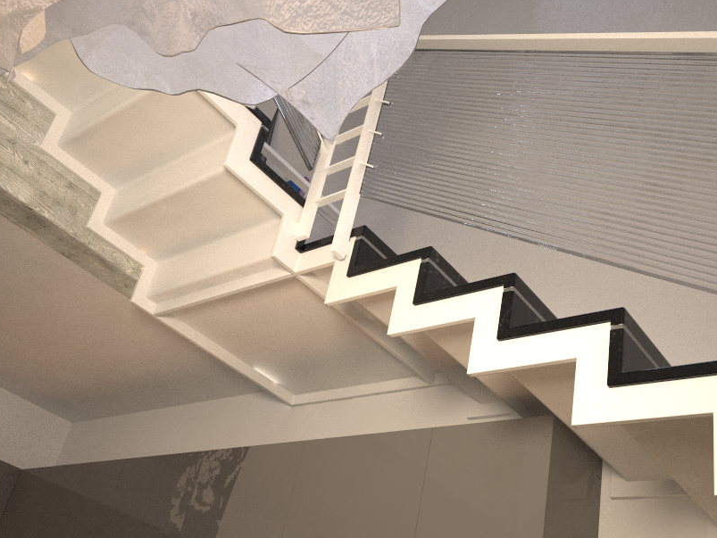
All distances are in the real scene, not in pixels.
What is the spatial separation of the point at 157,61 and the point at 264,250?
1.98 m

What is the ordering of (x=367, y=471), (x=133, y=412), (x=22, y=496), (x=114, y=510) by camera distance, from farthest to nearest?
1. (x=133, y=412)
2. (x=22, y=496)
3. (x=114, y=510)
4. (x=367, y=471)

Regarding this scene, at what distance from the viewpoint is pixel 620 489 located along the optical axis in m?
2.50

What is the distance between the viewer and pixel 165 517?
131 inches

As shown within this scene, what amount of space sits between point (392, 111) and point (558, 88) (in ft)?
2.20

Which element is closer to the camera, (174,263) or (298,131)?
(298,131)

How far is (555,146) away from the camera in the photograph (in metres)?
2.18

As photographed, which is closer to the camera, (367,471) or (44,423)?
(367,471)

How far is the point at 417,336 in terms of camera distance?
2698 millimetres

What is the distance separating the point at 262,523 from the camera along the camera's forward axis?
2.94m

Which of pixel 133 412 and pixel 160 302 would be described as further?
pixel 133 412

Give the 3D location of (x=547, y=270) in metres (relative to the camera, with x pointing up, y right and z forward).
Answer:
(-0.01, 0.77, 3.24)

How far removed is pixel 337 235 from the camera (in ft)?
8.45

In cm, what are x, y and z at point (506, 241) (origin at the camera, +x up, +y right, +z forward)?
(12, 64, 349)

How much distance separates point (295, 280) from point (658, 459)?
4.69 ft

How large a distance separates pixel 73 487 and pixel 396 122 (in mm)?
2557

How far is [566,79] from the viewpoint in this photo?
7.57 ft

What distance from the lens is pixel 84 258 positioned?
10.4 feet

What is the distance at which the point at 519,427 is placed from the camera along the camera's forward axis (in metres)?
2.46

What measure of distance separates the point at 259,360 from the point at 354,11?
305 cm

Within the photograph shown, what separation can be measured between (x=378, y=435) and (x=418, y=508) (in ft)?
1.18

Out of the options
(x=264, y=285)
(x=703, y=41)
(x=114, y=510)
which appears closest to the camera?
(x=703, y=41)

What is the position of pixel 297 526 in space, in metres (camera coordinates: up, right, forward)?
(-0.94, -0.22, 2.81)
